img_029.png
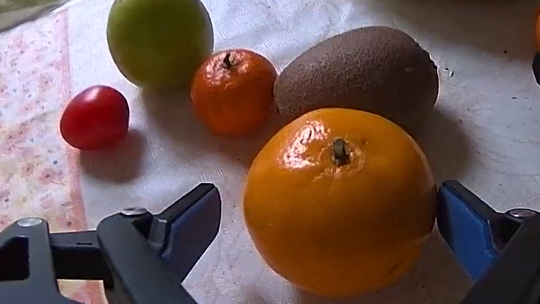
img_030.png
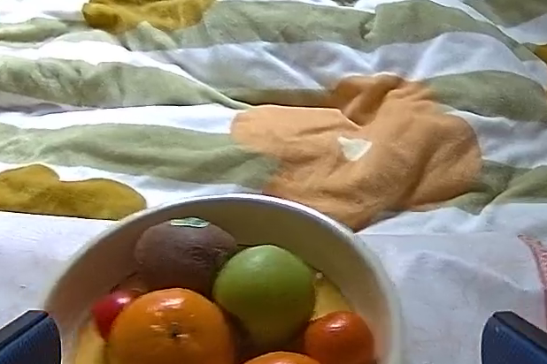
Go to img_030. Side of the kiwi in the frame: left.
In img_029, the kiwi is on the right.
